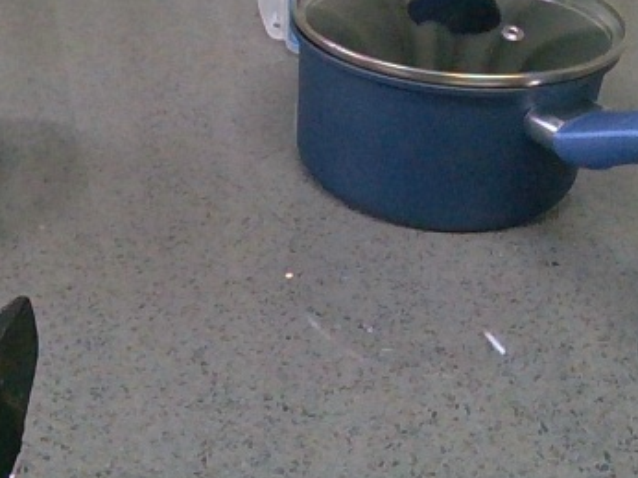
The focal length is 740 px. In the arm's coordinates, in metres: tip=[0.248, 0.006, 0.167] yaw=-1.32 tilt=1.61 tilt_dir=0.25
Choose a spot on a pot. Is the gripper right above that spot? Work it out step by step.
Pot: at (458, 98)
Where the gripper would land: below the picture
Offset right in the picture ≈ 0.076 m
Offset up in the picture ≈ 0.222 m
Picture right, in the arm's axes = (cos(yaw), sin(yaw)) = (cos(-1.32), sin(-1.32)) = (0.248, -0.969)
Picture up, in the arm's axes = (-sin(yaw), cos(yaw)) = (0.969, 0.248)
Move = offset right * picture right + offset up * picture up = 0.076 * (0.248, -0.969) + 0.222 * (0.969, 0.248) = (0.234, -0.019) m
New position = tip + move = (0.248, 0.006) + (0.234, -0.019) = (0.482, -0.013) m
Distance to move = sqrt(0.234^2 + (-0.019)^2) = 0.235 m
Lined up (within 0.02 m)? 0.235 >= 0.02, so no
